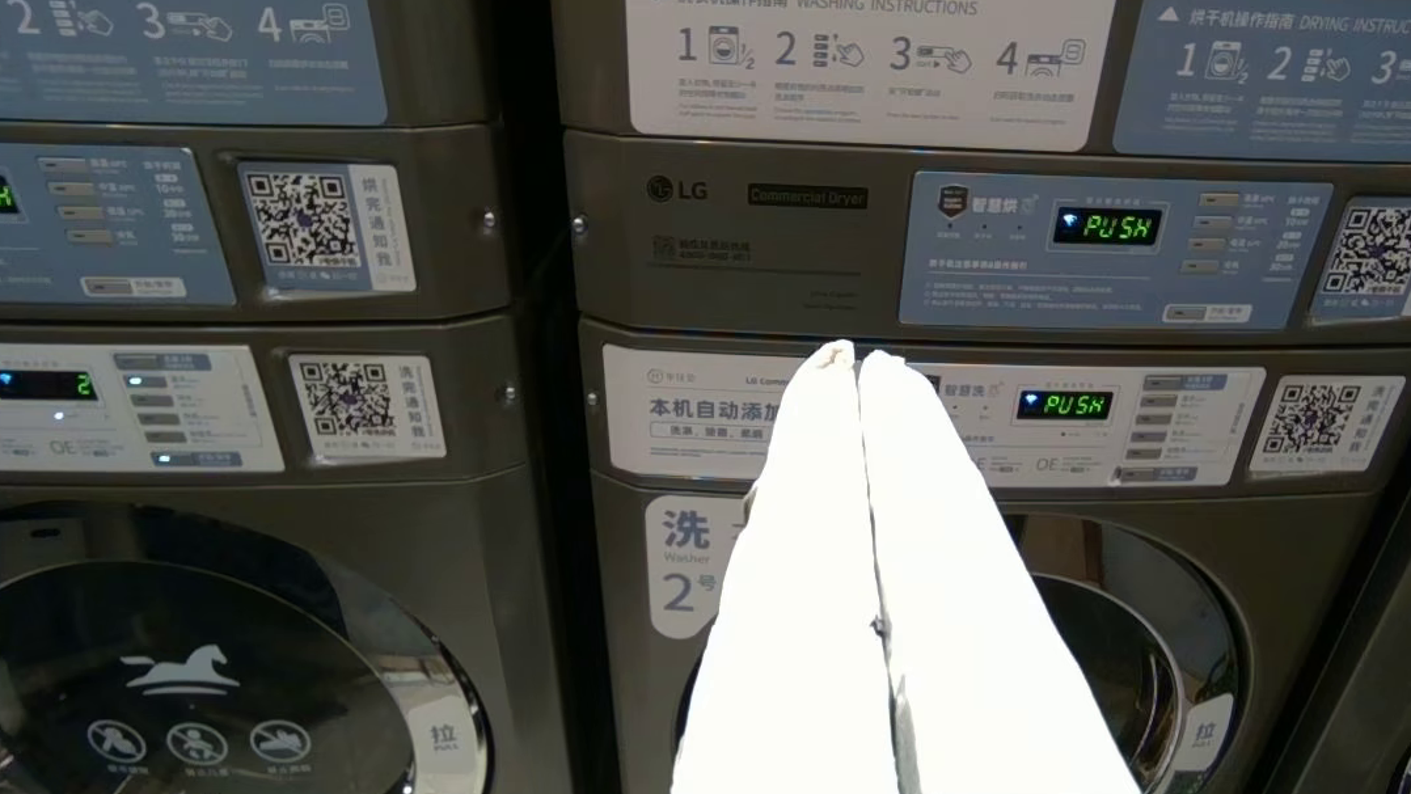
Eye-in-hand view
Q1. A point further along the ray from the blue control panel reading PUSH at column 1042, row 253 past the blue sticker at column 1280, row 74 lies on which side of the blue sticker at column 1280, row 74, right or left?
A1. right

Q2. Keeping the blue sticker at column 1280, row 74 visible while masking the dryer drum at column 191, row 683, from which side of the image should a card slide in: left or right?
A2. left

Q3. To shift a zoomed-in viewing window from the dryer drum at column 191, row 683 over to the blue control panel reading PUSH at column 1042, row 253, would the window move left or right?
A3. right

